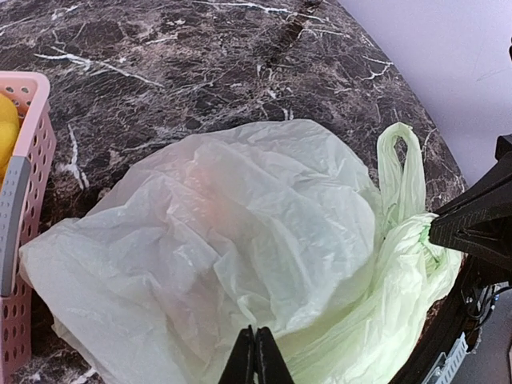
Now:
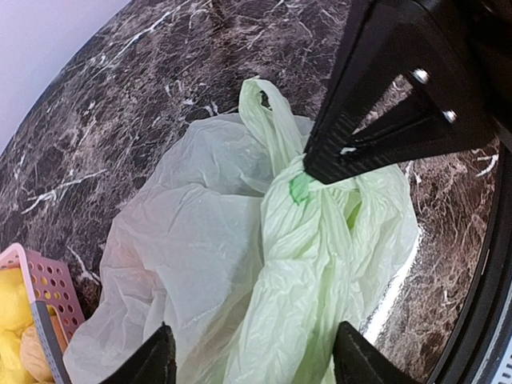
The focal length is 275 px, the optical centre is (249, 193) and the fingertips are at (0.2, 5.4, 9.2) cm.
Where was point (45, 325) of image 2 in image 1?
[19, 188]
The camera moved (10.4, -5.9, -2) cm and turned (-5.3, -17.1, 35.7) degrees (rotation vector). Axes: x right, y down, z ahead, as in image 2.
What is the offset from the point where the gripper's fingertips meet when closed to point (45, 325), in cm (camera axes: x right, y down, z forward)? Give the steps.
In image 1: (19, 188)
Lens distortion: too large to triangulate
Depth by eye ≈ 17.0 cm
Right of the camera ≈ -17.4 cm
Down from the camera ≈ 11.3 cm
From the fingertips = (right, down, depth) - fingertips = (-17.4, 11.3, 17.0) - (0.2, 5.4, 9.2) = (-17.6, 5.9, 7.8) cm
Is that point where the fingertips would close? no
